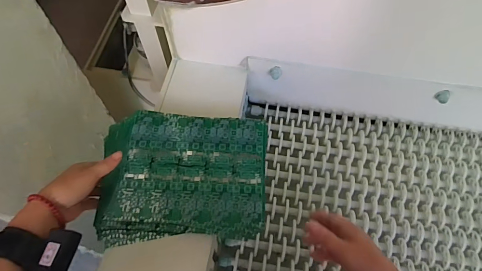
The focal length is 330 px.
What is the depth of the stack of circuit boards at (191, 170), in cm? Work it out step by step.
Edge pixels: (101, 180), (264, 180)
True size: about 25.3 cm
Size in pixels = 264 - 101 = 163 px
Depth = focal length * true size / size in pixels = 330 * 25.3 / 163 = 51.2 cm
